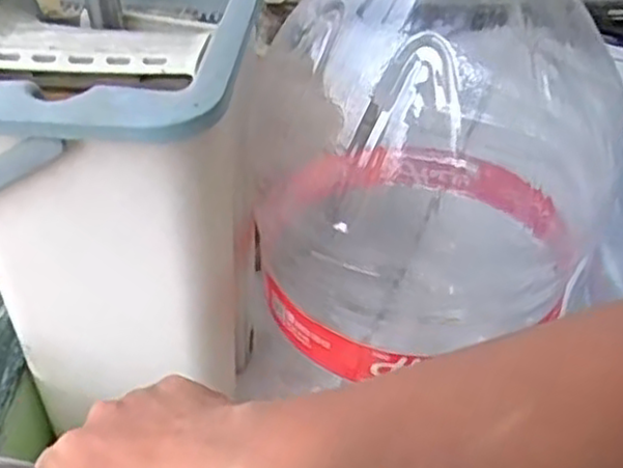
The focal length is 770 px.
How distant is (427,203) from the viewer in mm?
666

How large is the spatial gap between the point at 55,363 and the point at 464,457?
322 millimetres

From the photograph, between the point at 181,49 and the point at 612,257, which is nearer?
the point at 181,49

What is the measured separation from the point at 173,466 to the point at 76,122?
0.164 metres

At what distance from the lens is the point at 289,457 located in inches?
12.25

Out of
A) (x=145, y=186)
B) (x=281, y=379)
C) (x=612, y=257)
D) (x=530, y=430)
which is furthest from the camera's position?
(x=281, y=379)

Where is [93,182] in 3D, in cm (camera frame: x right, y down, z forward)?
(-12.0, -2.9, 41.7)

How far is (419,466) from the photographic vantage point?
12.12 inches

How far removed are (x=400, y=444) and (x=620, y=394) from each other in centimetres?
8.7

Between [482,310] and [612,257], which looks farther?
[482,310]

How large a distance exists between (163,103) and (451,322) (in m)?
0.435

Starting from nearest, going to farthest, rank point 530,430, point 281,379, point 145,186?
point 530,430, point 145,186, point 281,379

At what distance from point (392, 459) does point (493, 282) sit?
0.414 m

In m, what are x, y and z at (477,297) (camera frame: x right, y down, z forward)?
(0.150, 0.057, 0.709)

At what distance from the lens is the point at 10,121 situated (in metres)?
0.363

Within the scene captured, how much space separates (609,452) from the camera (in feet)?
1.027

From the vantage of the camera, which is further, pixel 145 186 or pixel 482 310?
pixel 482 310

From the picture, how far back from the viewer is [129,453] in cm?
33.1

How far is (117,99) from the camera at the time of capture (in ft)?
1.211

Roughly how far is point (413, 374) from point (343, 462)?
45mm

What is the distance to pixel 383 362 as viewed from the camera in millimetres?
499

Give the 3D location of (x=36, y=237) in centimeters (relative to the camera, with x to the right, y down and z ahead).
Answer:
(-16.2, 0.2, 44.6)

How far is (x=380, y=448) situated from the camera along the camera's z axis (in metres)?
0.307
